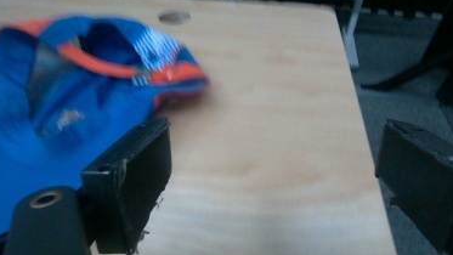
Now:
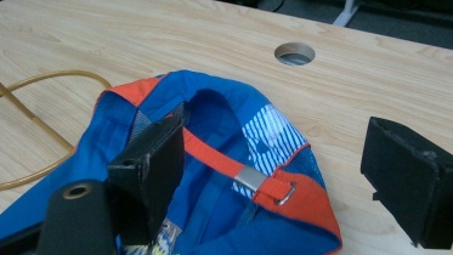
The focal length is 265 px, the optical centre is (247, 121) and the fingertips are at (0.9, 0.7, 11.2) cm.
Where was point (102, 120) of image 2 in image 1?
[1, 56]
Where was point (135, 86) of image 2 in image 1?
[31, 24]
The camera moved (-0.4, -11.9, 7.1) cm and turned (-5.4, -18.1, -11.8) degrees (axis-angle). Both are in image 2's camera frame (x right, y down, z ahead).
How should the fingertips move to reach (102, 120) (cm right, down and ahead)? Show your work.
Same point in image 1: (1, 56)
Lens distortion: small
Corrected for the turn = (1, 56) rotated by (5.4, 18.1, 11.8) degrees = (136, 10)
Disparity in y = 10 - 120 = -110 px
Pixels from centre = 10 - 121 = -111 px
Depth = (focal length × move down - pixels from centre × move ahead) / disparity = (265 × (-11.9) - (-111) × 7.1) / (-110) = (-3153.5 - (-788.1)) / (-110) = -2365.4 / (-110) = 21.5 cm
Right of the camera = (x - centre x) × depth / focal length = (102 - 247) × 21.5 / 265 = -11.8 cm
Down from the camera = (y - centre y) × depth / focal length = (120 - 121) × 21.5 / 265 = -0.1 cm
Offset = (right, down, depth) - fingertips = (-11.8, -0.1, 21.5) - (0.9, 0.7, 11.2) = (-12.7, -0.8, 10.3) cm
Is that point where the fingertips would close? no
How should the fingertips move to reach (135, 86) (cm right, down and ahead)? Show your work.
Same point in image 1: (31, 24)
Lens distortion: small
Corrected for the turn = (31, 24) rotated by (5.4, 18.1, 11.8) degrees = (161, -16)
Disparity in y = -16 - 86 = -102 px
Pixels from centre = -16 - 121 = -137 px
Depth = (focal length × move down - pixels from centre × move ahead) / disparity = (265 × (-11.9) - (-137) × 7.1) / (-102) = (-3153.5 - (-972.7)) / (-102) = -2180.8 / (-102) = 21.4 cm
Right of the camera = (x - centre x) × depth / focal length = (135 - 247) × 21.4 / 265 = -9.0 cm
Down from the camera = (y - centre y) × depth / focal length = (86 - 121) × 21.4 / 265 = -2.8 cm
Offset = (right, down, depth) - fingertips = (-9.0, -2.8, 21.4) - (0.9, 0.7, 11.2) = (-9.9, -3.5, 10.2) cm
Is that point where the fingertips would close? no
